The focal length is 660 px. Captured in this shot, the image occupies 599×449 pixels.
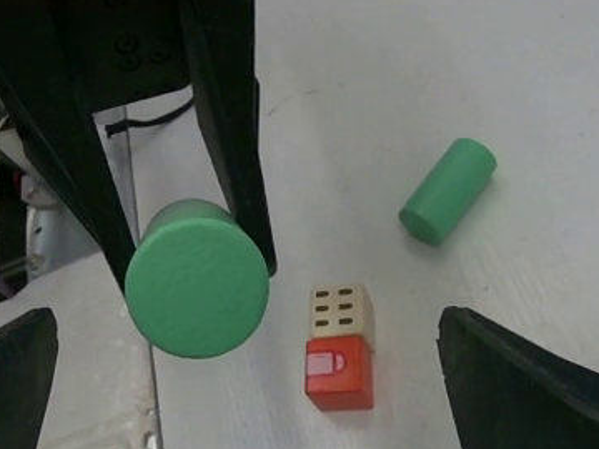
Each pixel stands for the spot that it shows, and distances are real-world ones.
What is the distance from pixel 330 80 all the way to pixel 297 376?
0.734 feet

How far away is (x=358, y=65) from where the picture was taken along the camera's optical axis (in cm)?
48.2

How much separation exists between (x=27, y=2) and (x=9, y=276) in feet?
1.152

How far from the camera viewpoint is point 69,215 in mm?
471

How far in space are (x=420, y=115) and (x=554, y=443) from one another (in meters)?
0.363

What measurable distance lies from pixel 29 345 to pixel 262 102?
38.0 centimetres

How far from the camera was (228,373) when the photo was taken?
0.379 m

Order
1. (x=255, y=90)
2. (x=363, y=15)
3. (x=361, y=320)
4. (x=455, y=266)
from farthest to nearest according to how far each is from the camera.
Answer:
(x=363, y=15)
(x=455, y=266)
(x=361, y=320)
(x=255, y=90)

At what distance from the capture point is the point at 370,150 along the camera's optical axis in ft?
1.433

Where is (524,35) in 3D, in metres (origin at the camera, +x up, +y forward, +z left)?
(0.127, 0.451, -0.152)

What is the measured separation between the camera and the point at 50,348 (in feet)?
0.474

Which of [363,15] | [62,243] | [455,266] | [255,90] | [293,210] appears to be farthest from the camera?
[363,15]

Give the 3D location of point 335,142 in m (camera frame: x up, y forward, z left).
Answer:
(0.056, 0.449, -0.024)

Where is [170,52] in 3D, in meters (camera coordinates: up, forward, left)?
(0.056, 0.211, 0.042)

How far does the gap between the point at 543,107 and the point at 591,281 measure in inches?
4.83

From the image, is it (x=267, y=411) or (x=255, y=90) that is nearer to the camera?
(x=255, y=90)

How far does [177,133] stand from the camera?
0.497 metres

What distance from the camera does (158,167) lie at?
0.485m

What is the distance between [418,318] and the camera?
0.364m

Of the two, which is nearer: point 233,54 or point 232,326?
point 232,326

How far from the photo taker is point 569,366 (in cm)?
10.5

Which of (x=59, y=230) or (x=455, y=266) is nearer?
(x=455, y=266)

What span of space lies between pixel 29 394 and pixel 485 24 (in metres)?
0.424
